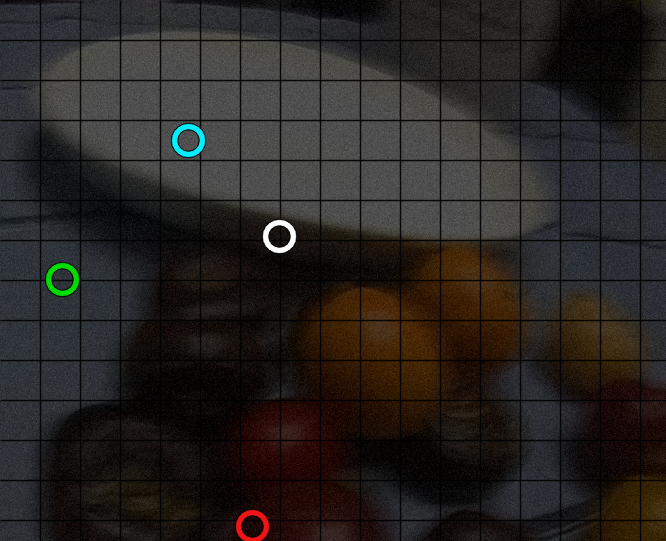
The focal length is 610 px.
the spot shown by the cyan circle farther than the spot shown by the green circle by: 102 millimetres.
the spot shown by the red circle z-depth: 111 millimetres.
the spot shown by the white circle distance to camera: 202 millimetres.
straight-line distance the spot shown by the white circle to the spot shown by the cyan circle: 124 millimetres.
